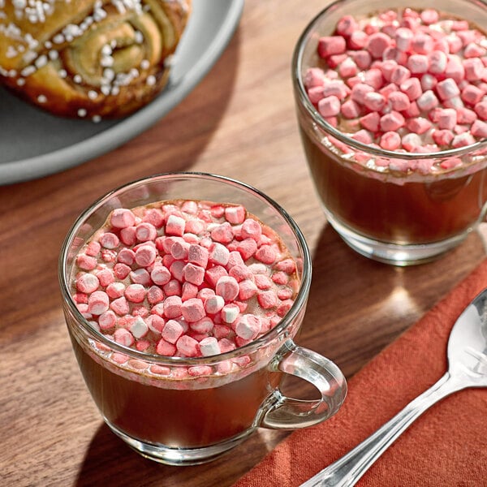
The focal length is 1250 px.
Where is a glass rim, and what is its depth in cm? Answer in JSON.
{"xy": [172, 359], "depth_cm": 40.0}
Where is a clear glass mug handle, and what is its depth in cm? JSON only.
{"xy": [312, 375], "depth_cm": 42.3}
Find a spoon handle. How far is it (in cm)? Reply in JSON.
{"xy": [381, 439], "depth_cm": 46.5}
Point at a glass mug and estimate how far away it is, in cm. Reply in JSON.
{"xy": [163, 380], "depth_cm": 41.0}
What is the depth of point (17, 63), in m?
0.55
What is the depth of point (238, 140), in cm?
58.1
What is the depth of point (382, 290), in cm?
52.6
